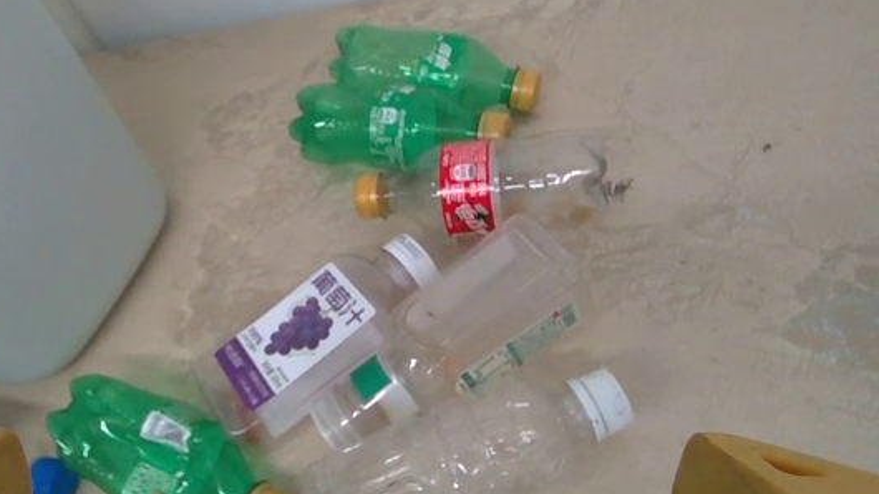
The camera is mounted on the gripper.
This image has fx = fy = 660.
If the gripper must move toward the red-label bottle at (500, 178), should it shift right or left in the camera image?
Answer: Right
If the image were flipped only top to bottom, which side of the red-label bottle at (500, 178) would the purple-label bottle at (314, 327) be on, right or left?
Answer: Left
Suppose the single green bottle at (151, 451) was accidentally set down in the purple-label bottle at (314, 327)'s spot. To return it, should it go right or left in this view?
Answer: Left
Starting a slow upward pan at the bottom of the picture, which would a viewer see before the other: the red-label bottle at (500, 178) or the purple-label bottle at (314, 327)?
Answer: The purple-label bottle
